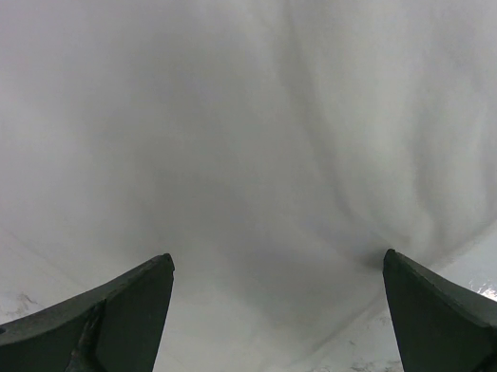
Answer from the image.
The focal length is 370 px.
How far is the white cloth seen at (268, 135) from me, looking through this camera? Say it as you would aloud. fourteen centimetres
